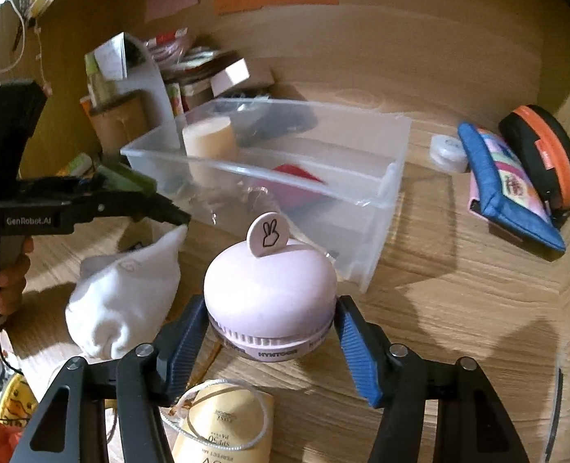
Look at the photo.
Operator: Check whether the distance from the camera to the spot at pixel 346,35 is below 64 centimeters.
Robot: Yes
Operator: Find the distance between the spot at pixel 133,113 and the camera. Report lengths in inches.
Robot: About 11.6 inches
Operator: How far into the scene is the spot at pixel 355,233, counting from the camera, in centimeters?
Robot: About 14.2 centimeters
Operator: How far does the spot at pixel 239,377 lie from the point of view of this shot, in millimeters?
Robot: About 130 millimeters
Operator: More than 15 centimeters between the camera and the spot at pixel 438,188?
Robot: Yes
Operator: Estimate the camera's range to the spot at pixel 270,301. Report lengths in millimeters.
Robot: About 90 millimeters
